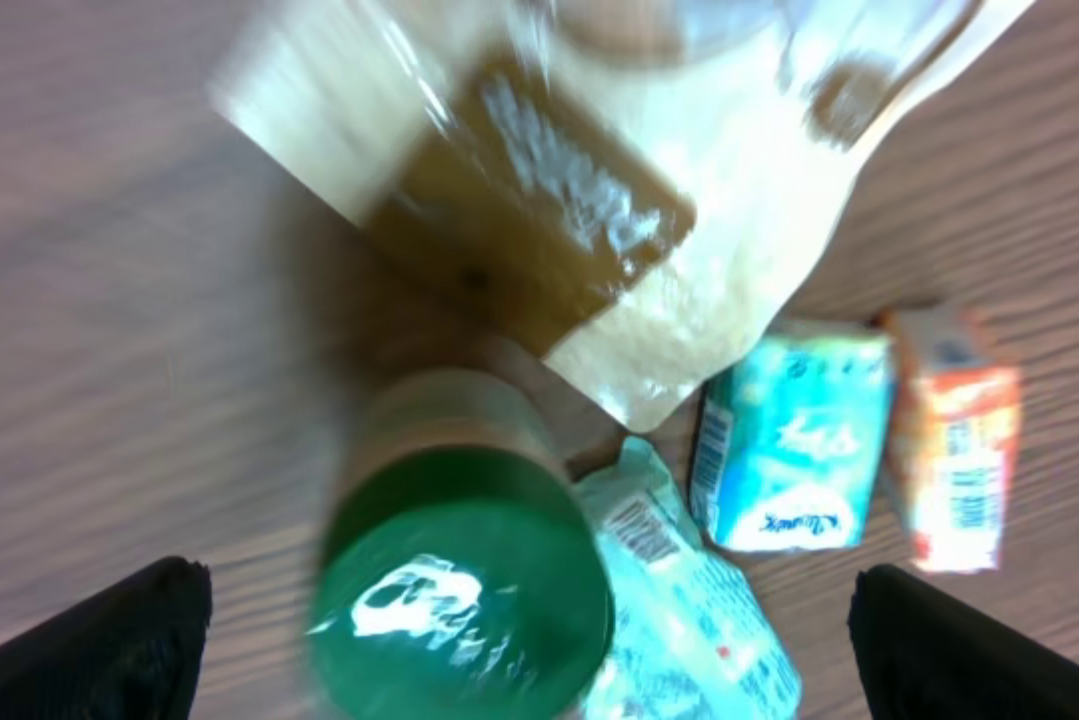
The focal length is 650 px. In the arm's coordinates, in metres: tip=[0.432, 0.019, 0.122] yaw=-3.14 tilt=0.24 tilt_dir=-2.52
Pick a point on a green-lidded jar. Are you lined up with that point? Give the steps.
Green-lidded jar: pixel (462, 593)
Where the gripper would land: (500, 454)
Error right in the picture ≈ -0.010 m
Error up in the picture ≈ -0.023 m
Picture right, in the arm's axes = (cos(yaw), sin(yaw)) = (cos(-3.14), sin(-3.14)) = (-1.000, -0.002)
Picture up, in the arm's axes = (-sin(yaw), cos(yaw)) = (0.002, -1.000)
Move = error right × picture right + error up × picture up = -0.010 × (-1.000, -0.002) + (-0.023) × (0.002, -1.000) = (0.010, 0.023) m
Target = tip + move = (0.432, 0.019) + (0.010, 0.023) = (0.442, 0.042) m
Length of the move = √(0.010² + 0.023²) = 0.025 m
Lined up (within 0.02 m)? 0.025 ≥ 0.02, so no
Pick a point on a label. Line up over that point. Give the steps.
Label: pixel (530, 221)
Where the gripper would land: (500, 454)
Error right in the picture ≈ 0.015 m
Error up in the picture ≈ 0.046 m
Picture right, in the arm's axes = (cos(yaw), sin(yaw)) = (cos(-3.14), sin(-3.14)) = (-1.000, -0.002)
Picture up, in the arm's axes = (-sin(yaw), cos(yaw)) = (0.002, -1.000)
Move = error right × picture right + error up × picture up = 0.015 × (-1.000, -0.002) + 0.046 × (0.002, -1.000) = (-0.015, -0.046) m
Target = tip + move = (0.432, 0.019) + (-0.015, -0.046) = (0.417, -0.027) m
Length of the move = √((-0.015)² + (-0.046)²) = 0.048 m
Lined up before moving (within 0.02 m)? 0.048 ≥ 0.02, so no
